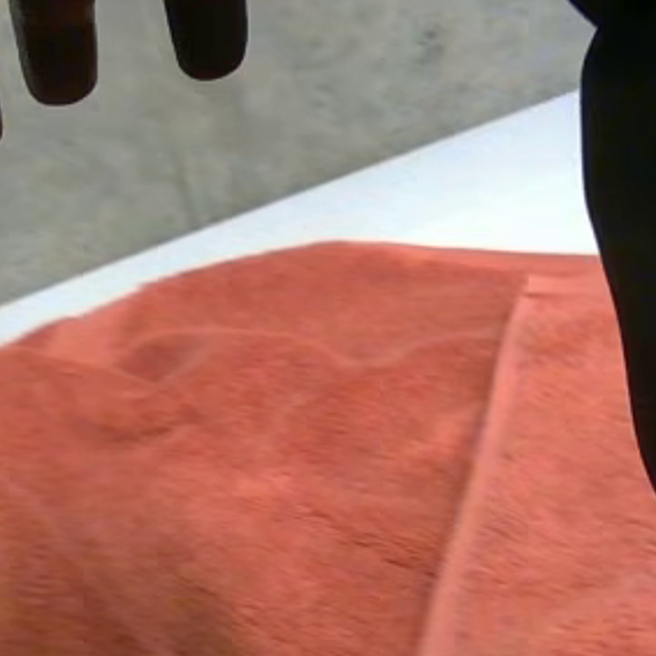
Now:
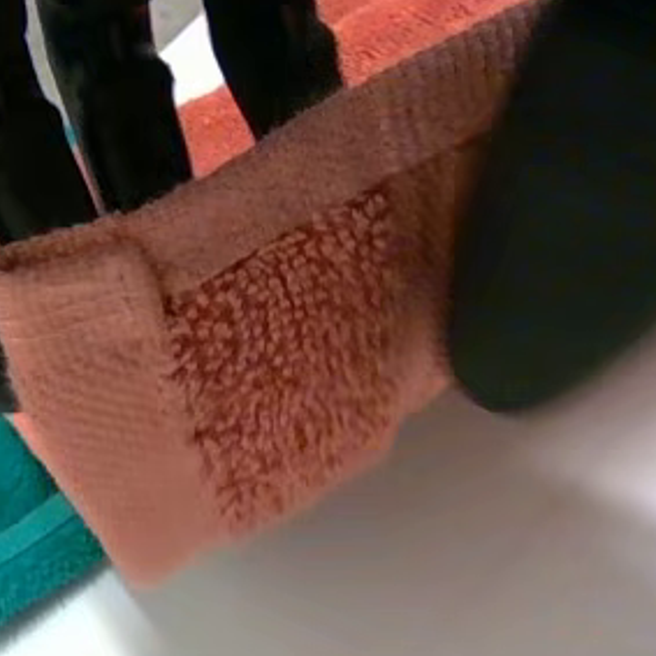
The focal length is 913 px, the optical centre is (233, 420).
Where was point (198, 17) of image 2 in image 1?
[117, 262]
